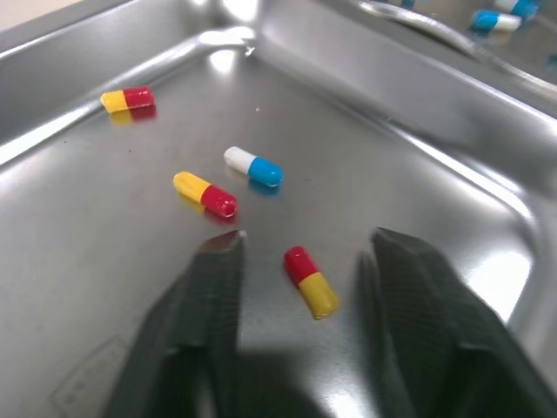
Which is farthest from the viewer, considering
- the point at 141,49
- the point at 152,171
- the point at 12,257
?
the point at 141,49

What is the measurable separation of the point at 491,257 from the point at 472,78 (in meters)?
0.065

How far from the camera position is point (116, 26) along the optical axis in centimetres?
13.1

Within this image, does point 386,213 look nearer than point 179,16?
Yes

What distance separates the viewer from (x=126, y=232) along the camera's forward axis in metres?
0.105

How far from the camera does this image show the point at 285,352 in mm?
90

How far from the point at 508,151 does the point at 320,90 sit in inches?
3.01

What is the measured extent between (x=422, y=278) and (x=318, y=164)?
6.7cm

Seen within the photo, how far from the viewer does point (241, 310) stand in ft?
0.312

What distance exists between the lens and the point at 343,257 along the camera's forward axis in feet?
0.346

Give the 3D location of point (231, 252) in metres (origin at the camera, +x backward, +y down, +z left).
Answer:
(-0.082, 0.010, 0.012)

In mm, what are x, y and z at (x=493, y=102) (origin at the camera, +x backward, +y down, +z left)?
(-122, -39, -76)

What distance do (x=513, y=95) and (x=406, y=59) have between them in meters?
0.040

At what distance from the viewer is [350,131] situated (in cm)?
13.7

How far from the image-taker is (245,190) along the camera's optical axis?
0.384 feet

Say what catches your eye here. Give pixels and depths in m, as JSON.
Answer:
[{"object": "blue-white capsule", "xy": [253, 165], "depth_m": 0.116}]

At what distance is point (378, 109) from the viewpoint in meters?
0.141

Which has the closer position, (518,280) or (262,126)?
(518,280)
